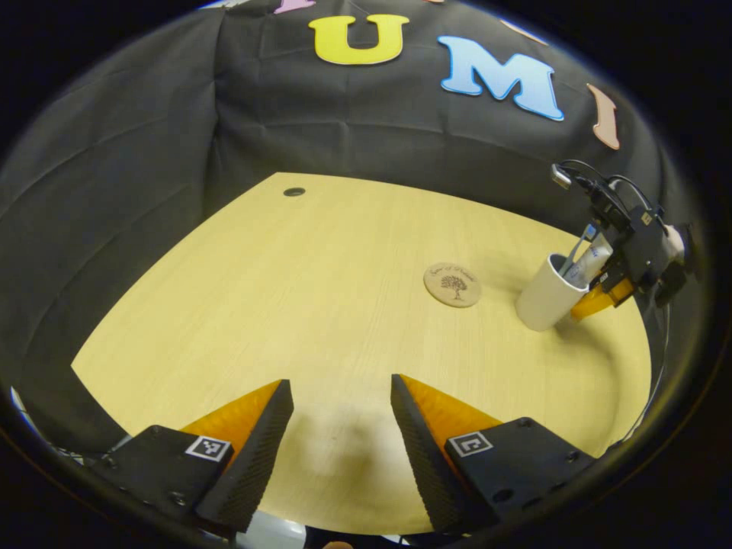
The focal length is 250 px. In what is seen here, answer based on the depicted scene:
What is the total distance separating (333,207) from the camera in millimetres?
554

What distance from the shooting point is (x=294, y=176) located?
2.377 feet

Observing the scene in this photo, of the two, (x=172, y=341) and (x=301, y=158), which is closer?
(x=172, y=341)

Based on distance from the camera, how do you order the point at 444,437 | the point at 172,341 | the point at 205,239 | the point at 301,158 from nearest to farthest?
the point at 444,437 → the point at 172,341 → the point at 205,239 → the point at 301,158

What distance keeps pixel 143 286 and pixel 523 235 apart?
2.870 feet

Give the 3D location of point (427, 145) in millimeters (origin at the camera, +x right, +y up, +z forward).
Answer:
(200, 446, 636)

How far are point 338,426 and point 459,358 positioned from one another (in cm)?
18.0

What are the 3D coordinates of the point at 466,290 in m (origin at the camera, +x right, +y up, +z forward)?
(0.166, -0.029, 0.378)

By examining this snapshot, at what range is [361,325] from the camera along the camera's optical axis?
321 millimetres

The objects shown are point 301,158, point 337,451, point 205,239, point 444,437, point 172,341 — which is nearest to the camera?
point 444,437

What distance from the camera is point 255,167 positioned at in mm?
804

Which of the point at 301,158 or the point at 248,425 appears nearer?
the point at 248,425

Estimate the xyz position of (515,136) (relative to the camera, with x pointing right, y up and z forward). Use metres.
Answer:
(0.467, 0.471, 0.519)

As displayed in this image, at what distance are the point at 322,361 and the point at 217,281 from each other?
239 mm

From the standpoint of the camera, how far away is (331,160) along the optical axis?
738mm

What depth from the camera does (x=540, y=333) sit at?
1.049 feet

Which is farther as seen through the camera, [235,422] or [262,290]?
[262,290]

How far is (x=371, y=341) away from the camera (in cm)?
30.4

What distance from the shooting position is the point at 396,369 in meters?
0.275

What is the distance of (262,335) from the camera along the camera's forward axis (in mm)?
293

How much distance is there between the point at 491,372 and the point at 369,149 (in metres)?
0.740

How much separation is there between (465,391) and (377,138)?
76.0 cm

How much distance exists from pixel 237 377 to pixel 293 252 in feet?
0.867
